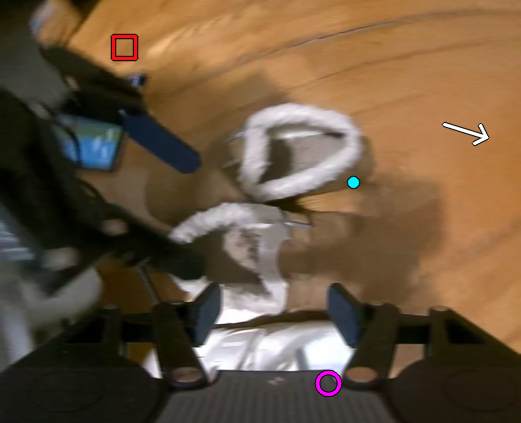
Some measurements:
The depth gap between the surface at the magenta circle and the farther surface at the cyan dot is 30.3 cm.
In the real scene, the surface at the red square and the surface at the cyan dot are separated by 48.6 cm, point to point.
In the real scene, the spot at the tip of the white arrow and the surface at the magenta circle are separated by 44.7 cm, point to point.
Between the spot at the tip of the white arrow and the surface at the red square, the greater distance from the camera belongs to the surface at the red square.
